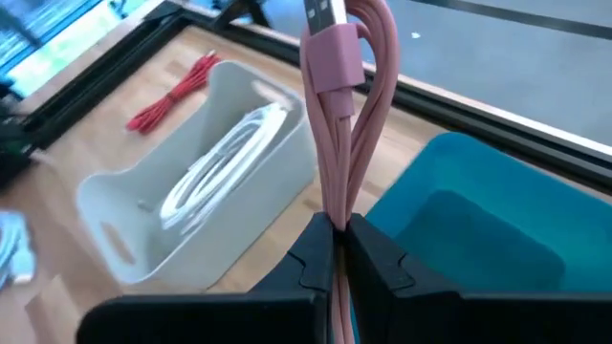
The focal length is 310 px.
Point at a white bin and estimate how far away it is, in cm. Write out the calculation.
Location: (187, 268)
Endpoints: (108, 267), (300, 100)
Apparent span = sqrt((300 - 108)**2 + (267 - 100)**2) = 254 px
Real span ~ 19.2 cm
Distance from the camera = focal length * real span / apparent span = 310 * 19.2 / 254 = 23.4 cm
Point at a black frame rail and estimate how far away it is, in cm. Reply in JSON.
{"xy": [559, 156], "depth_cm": 24.5}
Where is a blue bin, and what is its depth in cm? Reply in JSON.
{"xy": [509, 230], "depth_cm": 23.3}
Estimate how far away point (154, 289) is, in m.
0.296
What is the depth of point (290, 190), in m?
0.288
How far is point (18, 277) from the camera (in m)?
0.335
